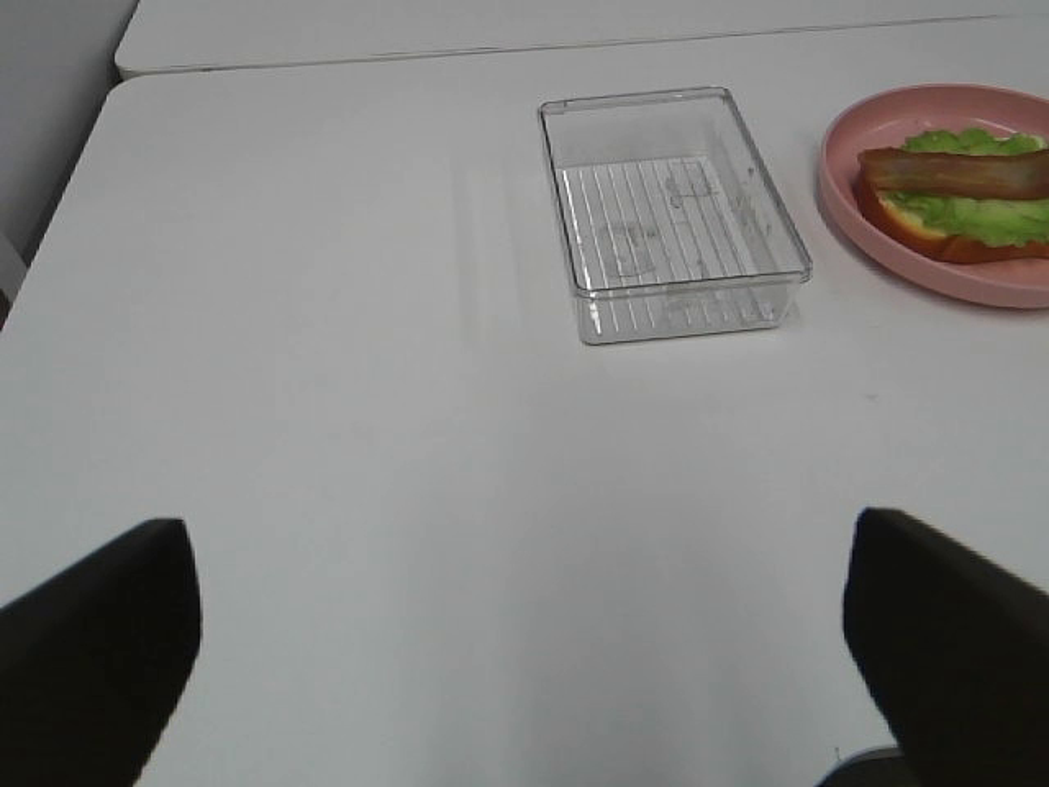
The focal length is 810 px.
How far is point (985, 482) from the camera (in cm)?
41.1
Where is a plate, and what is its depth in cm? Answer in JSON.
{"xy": [894, 115], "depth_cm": 59.5}
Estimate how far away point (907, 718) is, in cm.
10.6
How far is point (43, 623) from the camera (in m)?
0.086
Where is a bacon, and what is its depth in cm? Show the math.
Pixel: (1018, 176)
Opposite edges: (953, 193), (954, 154)
Size in pixels = sqrt((954 - 953)^2 + (193 - 154)^2) = 39 px
Actual size: about 2.5 cm
Distance = focal length * actual size / size in pixels = 810 * 2.5 / 39 = 51.9 cm
